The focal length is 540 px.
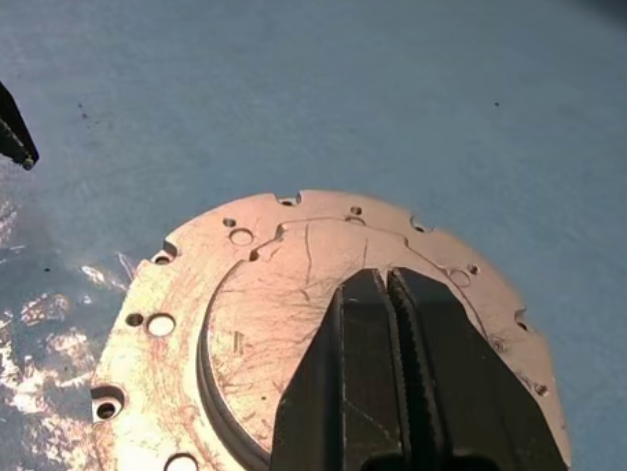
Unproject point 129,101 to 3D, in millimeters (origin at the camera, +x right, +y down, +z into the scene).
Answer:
(-76, -55, 224)

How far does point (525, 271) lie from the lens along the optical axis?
19.5 cm

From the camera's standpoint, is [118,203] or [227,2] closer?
[118,203]

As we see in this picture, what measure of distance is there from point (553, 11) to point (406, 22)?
0.462ft

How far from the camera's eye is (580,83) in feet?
1.040

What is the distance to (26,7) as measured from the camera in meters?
0.266

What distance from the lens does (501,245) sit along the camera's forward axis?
203 mm

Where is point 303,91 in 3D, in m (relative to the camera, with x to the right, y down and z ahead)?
(-0.005, -0.067, 0.254)

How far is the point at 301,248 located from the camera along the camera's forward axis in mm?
120

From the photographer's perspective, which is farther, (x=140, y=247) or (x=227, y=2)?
(x=227, y=2)

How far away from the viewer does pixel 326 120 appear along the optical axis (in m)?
0.240

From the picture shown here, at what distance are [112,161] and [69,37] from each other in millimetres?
95

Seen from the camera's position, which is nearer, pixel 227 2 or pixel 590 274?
pixel 590 274

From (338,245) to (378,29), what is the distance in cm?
23.4

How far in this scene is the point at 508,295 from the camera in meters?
0.119

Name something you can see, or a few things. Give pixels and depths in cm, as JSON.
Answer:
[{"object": "lid", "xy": [184, 349], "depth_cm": 10.3}]

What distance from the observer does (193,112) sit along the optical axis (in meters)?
0.227

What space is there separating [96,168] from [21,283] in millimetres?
53
